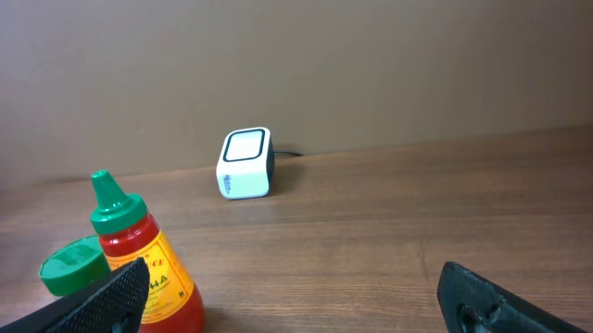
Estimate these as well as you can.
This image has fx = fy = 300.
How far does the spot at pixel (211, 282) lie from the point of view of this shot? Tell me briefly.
I'd say 0.358 meters.
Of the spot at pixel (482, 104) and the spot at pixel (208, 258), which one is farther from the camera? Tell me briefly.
The spot at pixel (482, 104) is the farther one.
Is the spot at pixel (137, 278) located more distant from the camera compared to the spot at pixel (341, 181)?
no
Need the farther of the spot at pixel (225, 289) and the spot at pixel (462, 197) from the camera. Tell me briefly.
The spot at pixel (462, 197) is the more distant one.
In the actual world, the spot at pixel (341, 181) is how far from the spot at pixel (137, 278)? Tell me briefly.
Roughly 0.449 meters.
